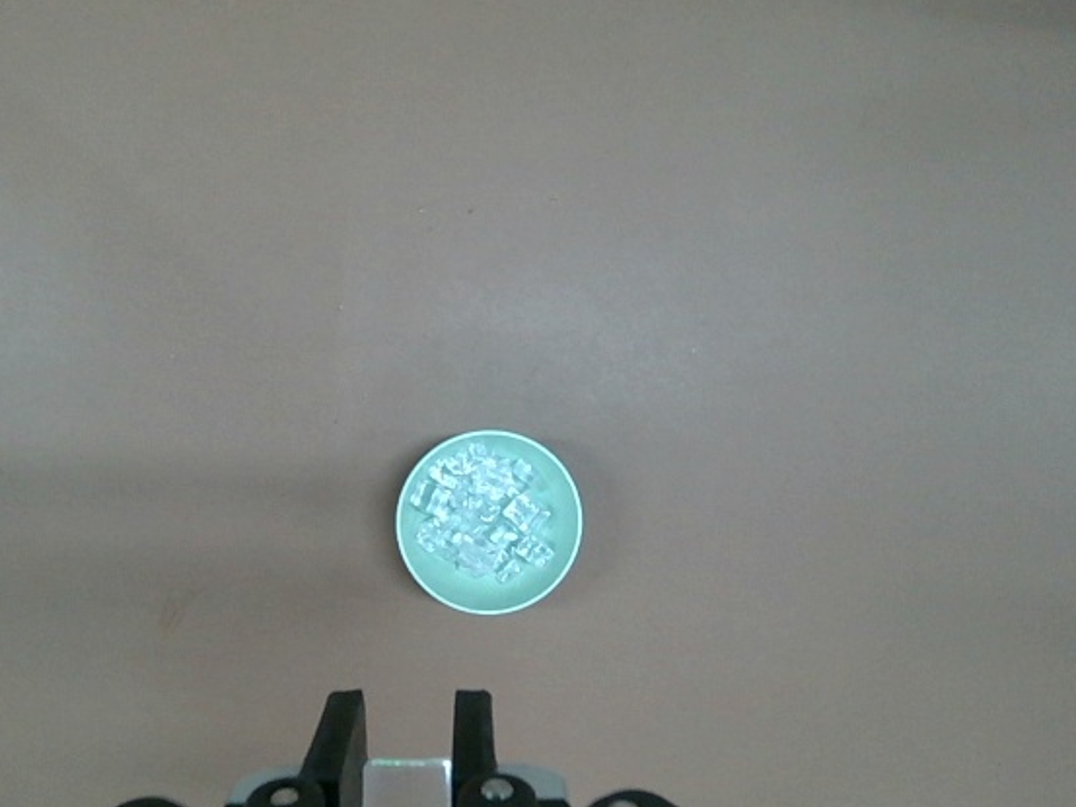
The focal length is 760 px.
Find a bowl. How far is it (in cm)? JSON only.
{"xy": [477, 596], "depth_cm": 57.5}
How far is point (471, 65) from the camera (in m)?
0.564
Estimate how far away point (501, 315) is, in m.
0.582
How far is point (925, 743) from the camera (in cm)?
62.2
